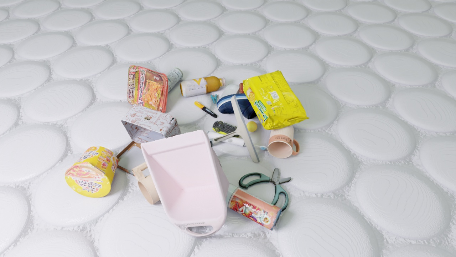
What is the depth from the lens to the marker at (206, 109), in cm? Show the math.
Edges: (194, 101), (217, 117)
Physical size parallel to the image plane ≈ 10.8 cm
Size in the image = √((217 − 194)² + (117 − 101)²) = 28 px
Focal length ≈ 330 px
Depth = focal length × physical size / size in the image = 330 × 10.8 / 28 = 127.3 cm
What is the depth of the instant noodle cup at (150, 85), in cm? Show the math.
Edges: (130, 65), (164, 112)
Physical size parallel to the image plane ≈ 22.9 cm
Size in the image = √((164 − 130)² + (112 − 65)²) = 58 px
Depth = focal length × physical size / size in the image = 330 × 22.9 / 58 = 130.3 cm
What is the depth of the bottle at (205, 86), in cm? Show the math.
Edges: (180, 89), (225, 81)
Physical size parallel to the image plane ≈ 19.1 cm
Size in the image = √((225 − 180)² + (89 − 81)²) = 46 px
Depth = focal length × physical size / size in the image = 330 × 19.1 / 46 = 137.0 cm
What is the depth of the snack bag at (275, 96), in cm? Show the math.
Edges: (259, 75), (288, 126)
Physical size parallel to the image plane ≈ 20.5 cm
Size in the image = √((288 − 259)² + (126 − 75)²) = 59 px
Depth = focal length × physical size / size in the image = 330 × 20.5 / 59 = 114.7 cm
